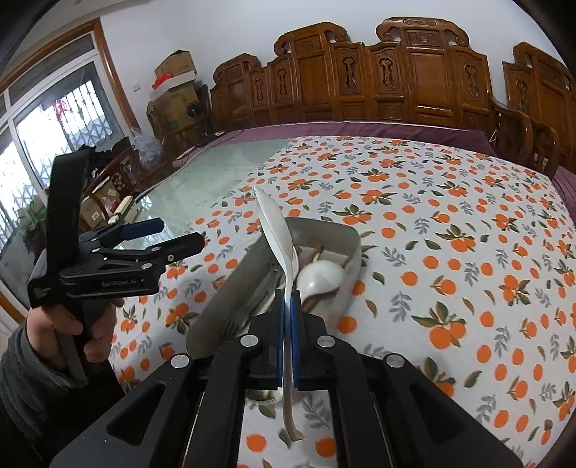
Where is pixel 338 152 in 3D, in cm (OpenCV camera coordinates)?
(13.6, -23.6, 53.7)

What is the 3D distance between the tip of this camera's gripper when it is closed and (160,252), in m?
0.098

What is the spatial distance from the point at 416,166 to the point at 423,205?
0.495ft

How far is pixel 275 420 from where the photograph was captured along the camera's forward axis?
0.164m

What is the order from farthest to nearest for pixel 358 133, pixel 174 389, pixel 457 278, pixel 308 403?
pixel 358 133 > pixel 457 278 > pixel 308 403 > pixel 174 389

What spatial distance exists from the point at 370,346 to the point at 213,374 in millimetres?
185

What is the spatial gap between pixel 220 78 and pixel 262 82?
1.635 ft

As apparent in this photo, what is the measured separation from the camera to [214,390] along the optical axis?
5.4 centimetres

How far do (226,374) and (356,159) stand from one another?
52.3cm

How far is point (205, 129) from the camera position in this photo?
1.763 metres

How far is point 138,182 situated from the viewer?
129.6 cm

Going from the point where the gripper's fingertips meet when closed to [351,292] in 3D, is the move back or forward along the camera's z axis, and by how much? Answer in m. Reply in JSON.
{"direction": "forward", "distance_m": 0.113}

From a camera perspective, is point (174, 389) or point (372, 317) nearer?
point (174, 389)

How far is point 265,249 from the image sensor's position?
292 mm

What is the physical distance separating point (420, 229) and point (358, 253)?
0.459 feet

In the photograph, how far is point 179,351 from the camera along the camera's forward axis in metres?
0.245

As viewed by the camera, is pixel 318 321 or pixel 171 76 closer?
pixel 318 321

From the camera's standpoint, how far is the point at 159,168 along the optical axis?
5.392 ft

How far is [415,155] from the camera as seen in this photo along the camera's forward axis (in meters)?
0.441

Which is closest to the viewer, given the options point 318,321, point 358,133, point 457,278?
point 318,321

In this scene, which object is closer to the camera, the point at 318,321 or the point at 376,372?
the point at 376,372

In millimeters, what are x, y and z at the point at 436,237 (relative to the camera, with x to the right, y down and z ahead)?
(214, -8, 266)

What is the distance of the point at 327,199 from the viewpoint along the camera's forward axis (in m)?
0.397

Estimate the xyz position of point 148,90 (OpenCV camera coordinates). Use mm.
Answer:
(-1423, -1562, 1538)

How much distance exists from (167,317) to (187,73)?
2.157 metres

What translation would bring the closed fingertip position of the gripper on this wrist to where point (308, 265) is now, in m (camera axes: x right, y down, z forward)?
(0.025, -0.009, 0.137)

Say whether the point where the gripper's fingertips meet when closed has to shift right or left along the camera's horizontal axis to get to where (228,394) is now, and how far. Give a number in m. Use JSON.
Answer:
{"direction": "left", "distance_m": 0.018}
